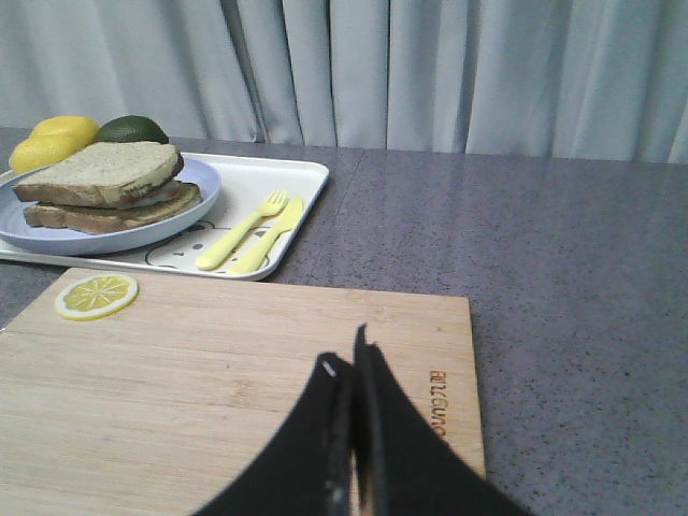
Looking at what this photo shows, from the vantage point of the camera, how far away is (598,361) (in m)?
0.37

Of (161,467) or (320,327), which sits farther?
(320,327)

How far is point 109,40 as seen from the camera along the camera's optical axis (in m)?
0.74

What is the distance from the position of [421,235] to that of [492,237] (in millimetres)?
71

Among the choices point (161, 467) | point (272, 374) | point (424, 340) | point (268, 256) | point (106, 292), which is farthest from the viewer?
point (268, 256)

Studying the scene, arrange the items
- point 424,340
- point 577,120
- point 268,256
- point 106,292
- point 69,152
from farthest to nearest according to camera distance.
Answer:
point 577,120
point 69,152
point 268,256
point 106,292
point 424,340

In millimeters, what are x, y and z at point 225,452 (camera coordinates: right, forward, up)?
(-62, 289, -112)

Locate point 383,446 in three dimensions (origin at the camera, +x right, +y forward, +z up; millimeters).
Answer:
(6, 77, -29)

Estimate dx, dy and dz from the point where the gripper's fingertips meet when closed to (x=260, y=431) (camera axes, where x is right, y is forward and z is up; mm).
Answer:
(-48, 183, -73)

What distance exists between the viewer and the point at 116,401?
1.054 ft

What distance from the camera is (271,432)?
0.982 ft

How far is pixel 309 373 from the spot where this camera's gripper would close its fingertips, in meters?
0.23

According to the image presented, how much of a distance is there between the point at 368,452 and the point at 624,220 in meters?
0.56

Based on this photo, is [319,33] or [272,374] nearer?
[272,374]

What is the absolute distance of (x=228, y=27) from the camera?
2.282ft

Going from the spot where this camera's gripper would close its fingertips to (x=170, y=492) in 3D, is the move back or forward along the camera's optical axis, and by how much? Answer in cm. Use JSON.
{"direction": "forward", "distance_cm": 15.2}

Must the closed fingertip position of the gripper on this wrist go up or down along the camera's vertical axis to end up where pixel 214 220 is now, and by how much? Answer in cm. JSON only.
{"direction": "up", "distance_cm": 5.8}

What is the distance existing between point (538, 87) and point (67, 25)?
65.0 cm

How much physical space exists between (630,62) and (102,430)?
2.205 feet

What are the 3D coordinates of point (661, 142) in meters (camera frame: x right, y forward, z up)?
(0.415, 0.690, 0.133)

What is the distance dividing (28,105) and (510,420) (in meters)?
0.83

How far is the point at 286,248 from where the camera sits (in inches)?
19.28

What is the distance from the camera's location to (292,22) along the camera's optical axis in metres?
0.69

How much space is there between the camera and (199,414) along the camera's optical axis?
31.1cm

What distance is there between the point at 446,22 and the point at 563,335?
0.44 metres

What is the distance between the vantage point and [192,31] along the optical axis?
718 millimetres

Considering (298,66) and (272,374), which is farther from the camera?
(298,66)
